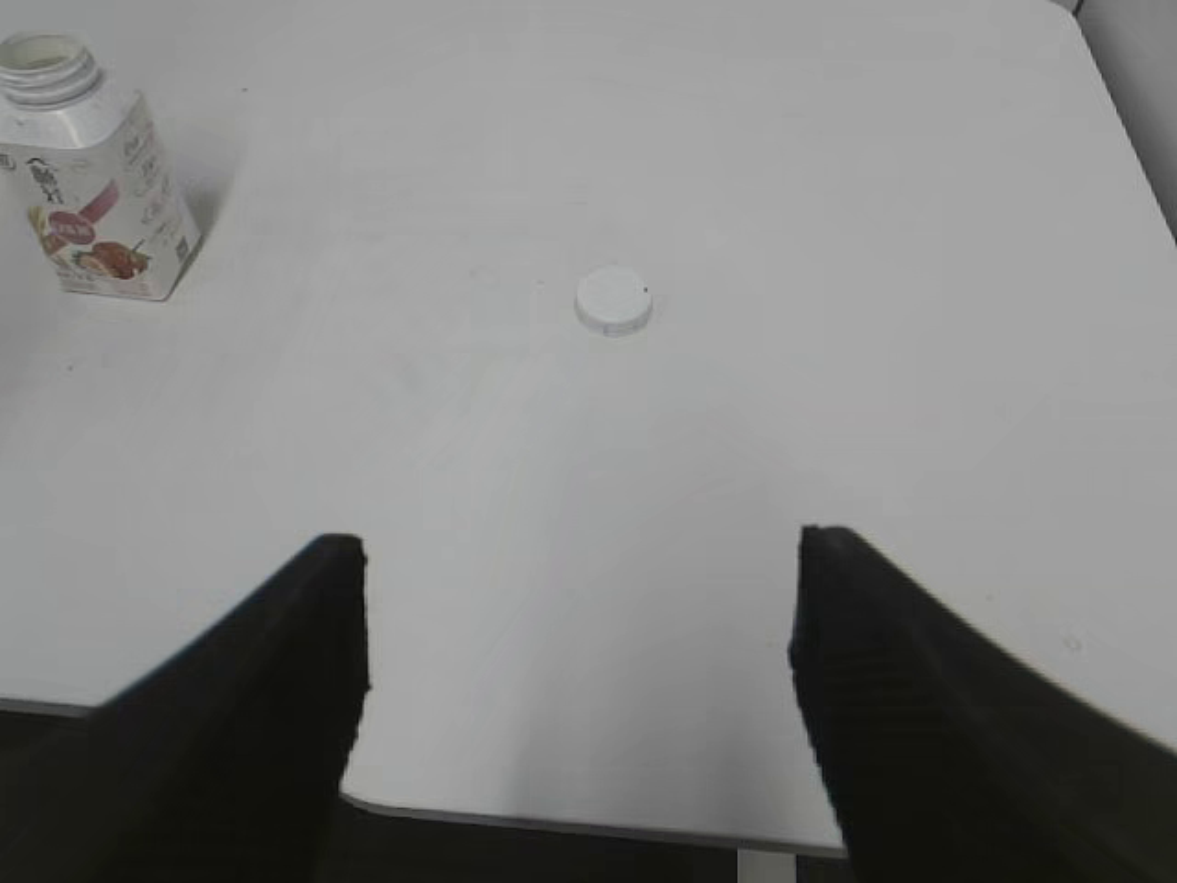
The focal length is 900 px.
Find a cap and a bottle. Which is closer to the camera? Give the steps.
Cap: pixel (613, 300), depth ≈ 46.3 cm
Bottle: pixel (91, 173), depth ≈ 40.1 cm
Compare the depths: 40.1 < 46.3
Answer: bottle
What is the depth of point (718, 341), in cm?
45.7
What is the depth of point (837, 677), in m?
0.10
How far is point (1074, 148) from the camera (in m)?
0.56
